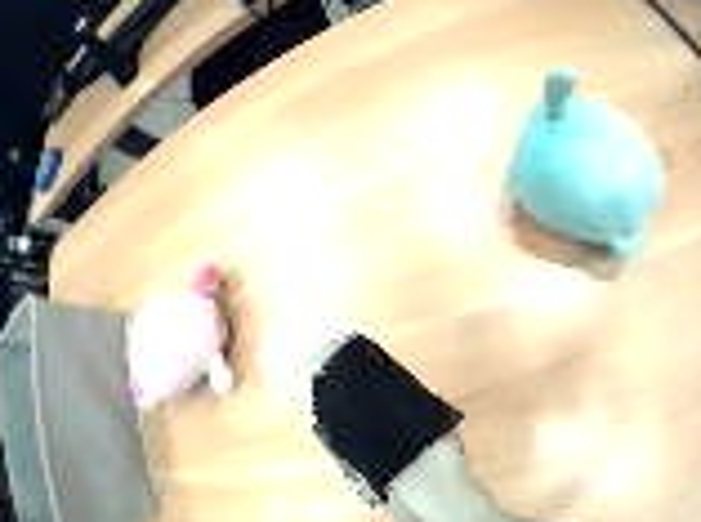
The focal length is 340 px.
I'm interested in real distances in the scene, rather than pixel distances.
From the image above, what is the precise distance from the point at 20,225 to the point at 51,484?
266.9 cm

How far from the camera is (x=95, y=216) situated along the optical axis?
58.9 centimetres

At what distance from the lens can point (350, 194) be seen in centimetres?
35.6

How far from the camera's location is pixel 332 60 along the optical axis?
418mm

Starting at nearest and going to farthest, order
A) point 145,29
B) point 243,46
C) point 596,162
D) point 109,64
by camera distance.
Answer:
point 596,162 → point 109,64 → point 145,29 → point 243,46

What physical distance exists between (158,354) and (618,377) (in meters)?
0.417

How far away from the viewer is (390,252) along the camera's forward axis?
0.322 metres

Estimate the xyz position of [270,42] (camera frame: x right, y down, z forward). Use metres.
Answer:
(-0.213, -0.632, 0.862)

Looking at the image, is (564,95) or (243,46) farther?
(243,46)

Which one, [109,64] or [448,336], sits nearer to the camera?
[448,336]

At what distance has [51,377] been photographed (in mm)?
307

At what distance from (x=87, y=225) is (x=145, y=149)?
0.549 meters

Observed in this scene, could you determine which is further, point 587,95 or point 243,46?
point 243,46

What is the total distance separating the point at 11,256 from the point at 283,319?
9.242 feet

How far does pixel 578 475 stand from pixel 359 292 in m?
0.254

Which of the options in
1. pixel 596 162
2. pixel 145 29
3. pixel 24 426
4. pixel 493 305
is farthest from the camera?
pixel 145 29

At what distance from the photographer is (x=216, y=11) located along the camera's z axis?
1.561 ft

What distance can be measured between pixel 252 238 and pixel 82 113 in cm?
67.9

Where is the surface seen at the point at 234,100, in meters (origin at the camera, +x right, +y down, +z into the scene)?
(-0.172, -0.252, 0.478)

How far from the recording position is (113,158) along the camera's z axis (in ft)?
7.144

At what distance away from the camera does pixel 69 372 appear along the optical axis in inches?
13.08

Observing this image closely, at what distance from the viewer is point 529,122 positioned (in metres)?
0.230

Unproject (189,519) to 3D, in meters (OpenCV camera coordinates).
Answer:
(-0.208, 0.338, 0.330)
